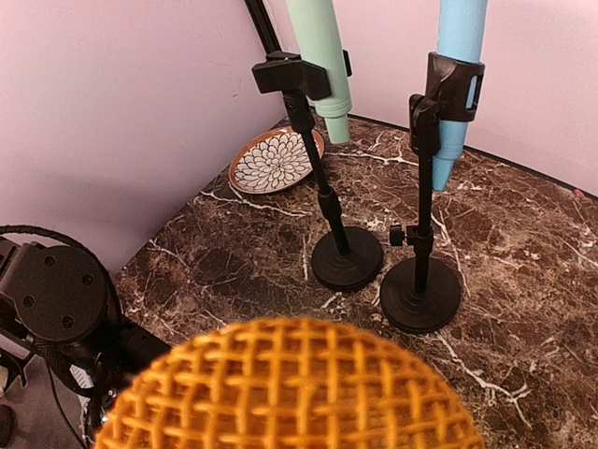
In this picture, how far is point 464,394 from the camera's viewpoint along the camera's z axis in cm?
7.1

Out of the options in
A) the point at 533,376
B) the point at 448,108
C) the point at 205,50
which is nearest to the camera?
the point at 448,108

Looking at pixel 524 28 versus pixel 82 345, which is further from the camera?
pixel 524 28

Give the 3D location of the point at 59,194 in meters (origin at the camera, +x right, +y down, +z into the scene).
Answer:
(-0.459, -0.062, 0.522)

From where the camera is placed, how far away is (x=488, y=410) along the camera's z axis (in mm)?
61

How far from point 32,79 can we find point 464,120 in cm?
64.9

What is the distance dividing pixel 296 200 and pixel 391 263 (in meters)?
0.224

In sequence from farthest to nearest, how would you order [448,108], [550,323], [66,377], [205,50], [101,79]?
[205,50] > [101,79] > [550,323] > [448,108] > [66,377]

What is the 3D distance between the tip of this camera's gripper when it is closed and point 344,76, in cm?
22.3

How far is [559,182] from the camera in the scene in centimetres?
43.1

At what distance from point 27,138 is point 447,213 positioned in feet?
2.456

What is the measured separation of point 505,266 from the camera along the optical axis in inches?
15.05

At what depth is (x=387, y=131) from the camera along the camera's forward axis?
2.109 ft

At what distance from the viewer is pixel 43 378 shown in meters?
0.501

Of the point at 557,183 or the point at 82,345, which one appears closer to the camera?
the point at 82,345

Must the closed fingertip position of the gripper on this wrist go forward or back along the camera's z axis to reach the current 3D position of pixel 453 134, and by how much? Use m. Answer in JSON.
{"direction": "forward", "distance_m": 0.120}

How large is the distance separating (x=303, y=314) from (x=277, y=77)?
0.319m

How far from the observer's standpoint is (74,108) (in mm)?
485

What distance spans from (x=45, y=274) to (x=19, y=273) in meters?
0.018

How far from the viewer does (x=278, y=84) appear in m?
0.258

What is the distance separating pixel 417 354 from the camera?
356 mm

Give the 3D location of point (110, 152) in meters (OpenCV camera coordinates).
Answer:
(-0.368, -0.148, 0.575)

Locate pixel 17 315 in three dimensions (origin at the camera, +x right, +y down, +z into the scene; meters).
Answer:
(-0.153, 0.051, 0.129)

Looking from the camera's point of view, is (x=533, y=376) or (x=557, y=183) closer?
(x=533, y=376)

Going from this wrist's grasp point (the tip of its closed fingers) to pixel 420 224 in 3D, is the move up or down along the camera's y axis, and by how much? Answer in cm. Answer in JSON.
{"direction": "up", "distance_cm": 5.2}

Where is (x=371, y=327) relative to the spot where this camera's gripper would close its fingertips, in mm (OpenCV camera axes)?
(107, 84, 308)

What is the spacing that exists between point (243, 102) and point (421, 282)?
2.027ft
